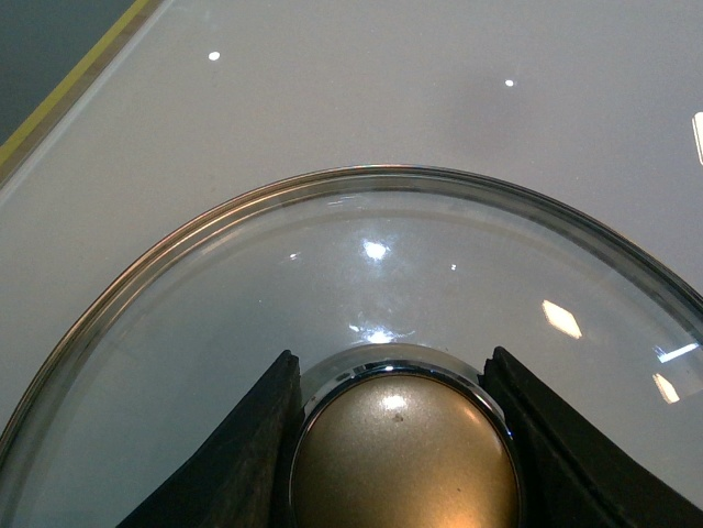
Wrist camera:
the spot at <470, 222> camera distance: 19.0 cm
measured depth of the spot at <67, 209>: 20.8 cm
the spot at <493, 29> depth from viewpoint: 27.2 cm
camera proximity the spot at <640, 187> vs the spot at <256, 443>: the spot at <256, 443>
